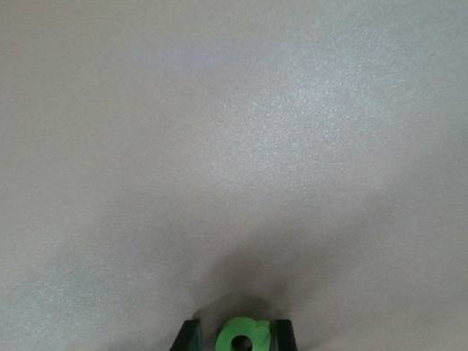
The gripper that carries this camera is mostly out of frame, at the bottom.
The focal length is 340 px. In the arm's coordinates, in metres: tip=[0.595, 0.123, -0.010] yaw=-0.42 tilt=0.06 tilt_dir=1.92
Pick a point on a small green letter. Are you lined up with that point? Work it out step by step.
Small green letter: at (243, 339)
Going straight down, the gripper lands at: (237, 337)
Offset right in the image ≈ 0.003 m
Offset up in the image ≈ 0.000 m
Image right, in the arm's axes = (cos(yaw), sin(yaw)) = (cos(-0.42), sin(-0.42)) = (0.913, -0.408)
Image up, in the arm's axes = (-sin(yaw), cos(yaw)) = (0.408, 0.913)
Move = offset right · image right + offset up · image up = 0.003 · (0.913, -0.408) + 0.000 · (0.408, 0.913) = (0.003, -0.001) m
New position = tip + move = (0.595, 0.123) + (0.003, -0.001) = (0.598, 0.122) m
Distance to move = √(0.003² + (-0.001)²) = 0.003 m
Lined up (within 0.02 m)? 0.003 < 0.02, so yes
